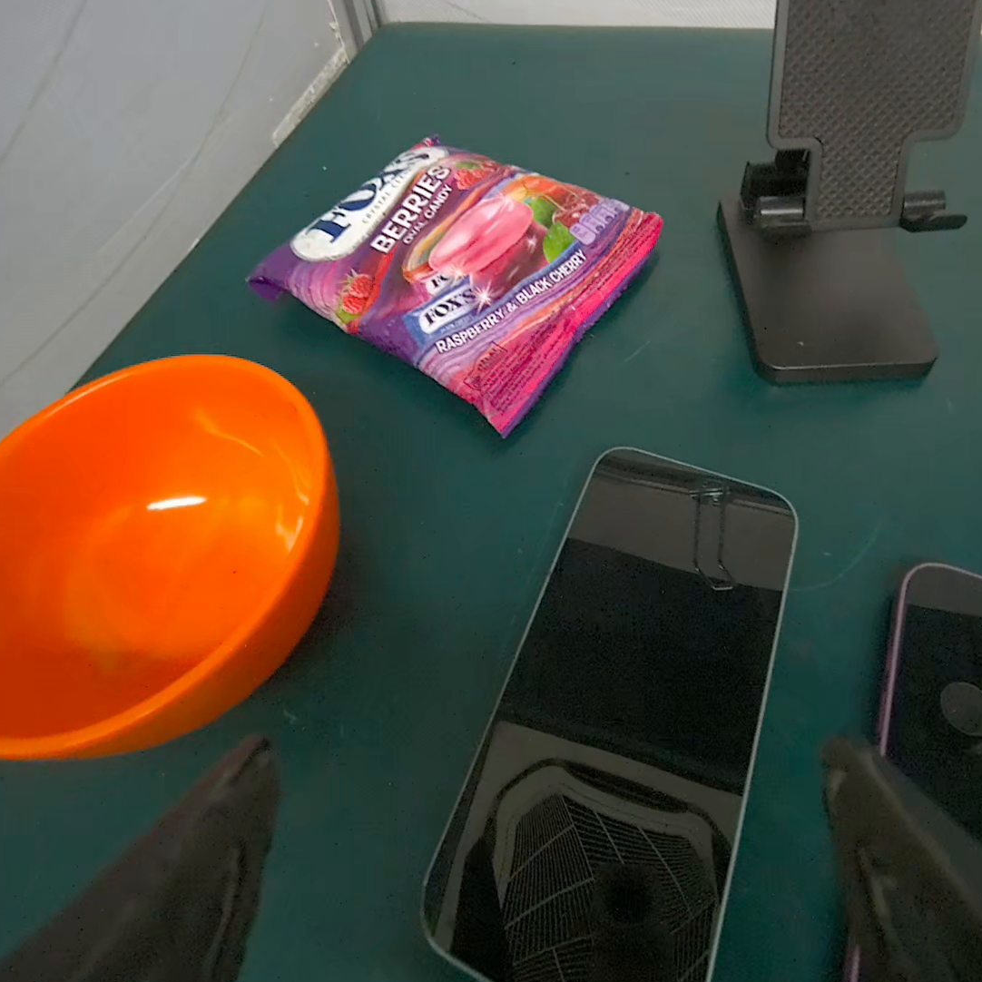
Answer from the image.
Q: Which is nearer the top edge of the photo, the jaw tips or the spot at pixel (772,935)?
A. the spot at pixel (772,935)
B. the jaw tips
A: B
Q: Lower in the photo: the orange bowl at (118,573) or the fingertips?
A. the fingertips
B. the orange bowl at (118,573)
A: A
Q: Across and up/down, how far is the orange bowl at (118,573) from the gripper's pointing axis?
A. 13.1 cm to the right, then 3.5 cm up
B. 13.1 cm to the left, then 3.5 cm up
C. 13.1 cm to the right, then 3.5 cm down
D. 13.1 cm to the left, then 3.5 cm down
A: D
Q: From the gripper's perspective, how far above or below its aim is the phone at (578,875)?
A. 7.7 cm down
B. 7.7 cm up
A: A
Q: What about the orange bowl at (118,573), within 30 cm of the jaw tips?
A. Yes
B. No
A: A
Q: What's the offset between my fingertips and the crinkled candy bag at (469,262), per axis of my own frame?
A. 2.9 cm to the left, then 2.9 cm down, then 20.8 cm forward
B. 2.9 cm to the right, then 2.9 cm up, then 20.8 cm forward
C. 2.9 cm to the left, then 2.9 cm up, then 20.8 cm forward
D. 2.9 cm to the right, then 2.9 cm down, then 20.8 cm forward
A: C
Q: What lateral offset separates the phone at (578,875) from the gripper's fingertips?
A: 1.0 cm to the right
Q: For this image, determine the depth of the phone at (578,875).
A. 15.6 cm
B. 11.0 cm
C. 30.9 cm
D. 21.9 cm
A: A
